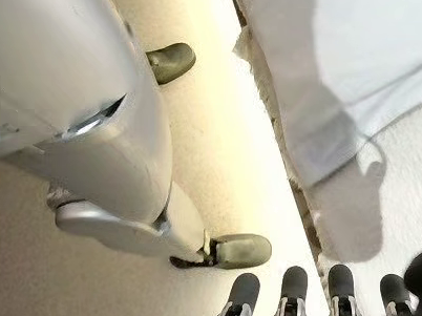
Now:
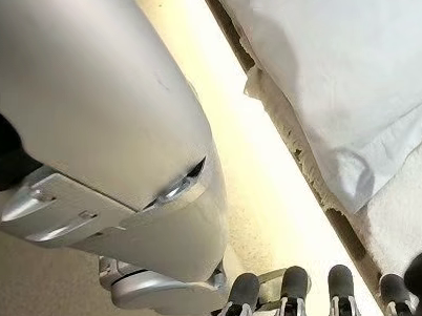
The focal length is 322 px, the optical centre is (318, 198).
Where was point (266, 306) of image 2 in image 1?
[224, 264]
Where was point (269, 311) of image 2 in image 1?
[226, 269]
